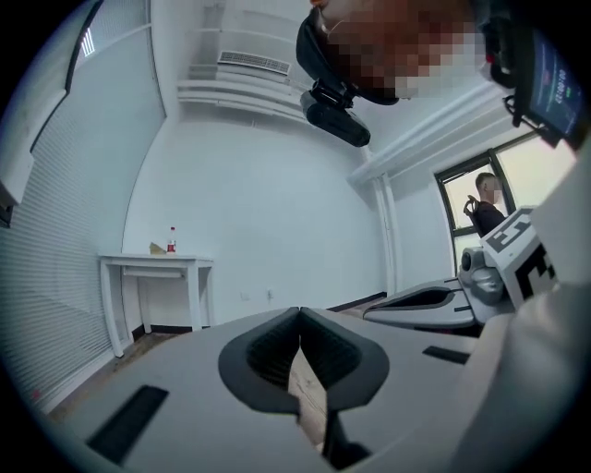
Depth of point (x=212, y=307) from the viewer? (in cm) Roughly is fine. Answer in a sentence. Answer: Point (x=212, y=307) has a depth from the camera of 111 cm.
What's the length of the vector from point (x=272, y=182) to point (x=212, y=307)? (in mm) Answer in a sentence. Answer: distance from point (x=272, y=182) to point (x=212, y=307) is roughly 1503 mm
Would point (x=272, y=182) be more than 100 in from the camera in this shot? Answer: No.
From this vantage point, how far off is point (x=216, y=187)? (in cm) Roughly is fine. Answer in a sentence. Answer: From the lens, point (x=216, y=187) is about 133 cm away.
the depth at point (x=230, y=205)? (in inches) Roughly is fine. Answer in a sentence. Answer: In camera coordinates, point (x=230, y=205) has a depth of 54 in.
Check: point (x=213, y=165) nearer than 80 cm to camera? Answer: No.
